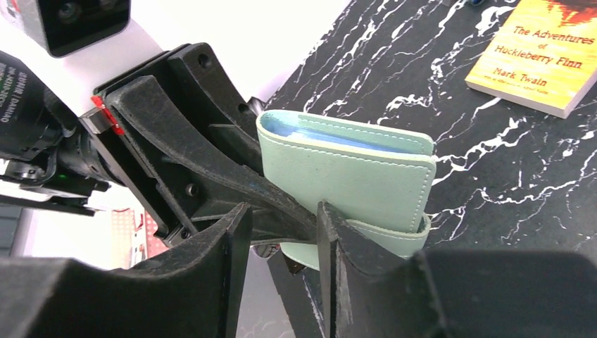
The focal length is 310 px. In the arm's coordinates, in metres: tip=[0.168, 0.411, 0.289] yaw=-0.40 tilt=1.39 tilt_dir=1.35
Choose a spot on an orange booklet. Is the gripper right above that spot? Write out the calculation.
Orange booklet: at (536, 67)
Spot straight below the gripper: (282, 208)
Error right in the image ~ 0.120 m
Error up in the image ~ 0.180 m
Image right, in the arm's axes = (cos(yaw), sin(yaw)) = (cos(-0.40), sin(-0.40)) = (0.921, -0.389)
Image up, in the arm's axes = (-sin(yaw), cos(yaw)) = (0.389, 0.921)
Move = error right * image right + error up * image up = 0.120 * (0.921, -0.389) + 0.180 * (0.389, 0.921) = (0.181, 0.119) m
Target = tip + move = (0.168, 0.411) + (0.181, 0.119) = (0.349, 0.530) m
Length of the move = sqrt(0.181**2 + 0.119**2) = 0.217 m
Lined up (within 0.02 m)? 0.217 >= 0.02, so no
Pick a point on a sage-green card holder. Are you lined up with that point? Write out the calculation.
Sage-green card holder: at (357, 165)
Spot straight below the gripper: (282, 208)
Error right in the image ~ 0.047 m
Error up in the image ~ 0.006 m
Image right, in the arm's axes = (cos(yaw), sin(yaw)) = (cos(-0.40), sin(-0.40)) = (0.921, -0.389)
Image up, in the arm's axes = (-sin(yaw), cos(yaw)) = (0.389, 0.921)
Move = error right * image right + error up * image up = 0.047 * (0.921, -0.389) + 0.006 * (0.389, 0.921) = (0.046, -0.013) m
Target = tip + move = (0.168, 0.411) + (0.046, -0.013) = (0.214, 0.398) m
Length of the move = sqrt(0.046**2 + (-0.013)**2) = 0.048 m
Lined up (within 0.02 m)? 0.048 >= 0.02, so no
